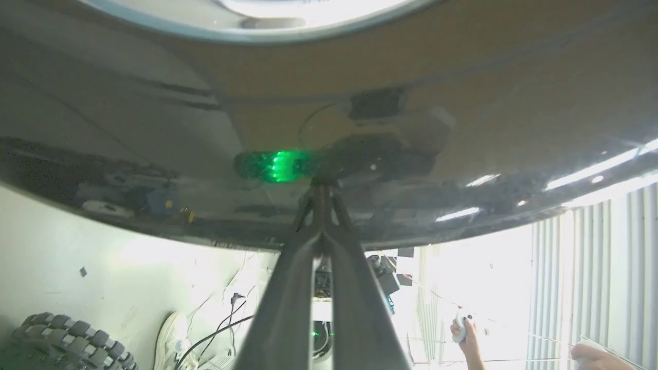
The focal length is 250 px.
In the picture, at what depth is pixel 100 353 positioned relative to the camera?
354 millimetres
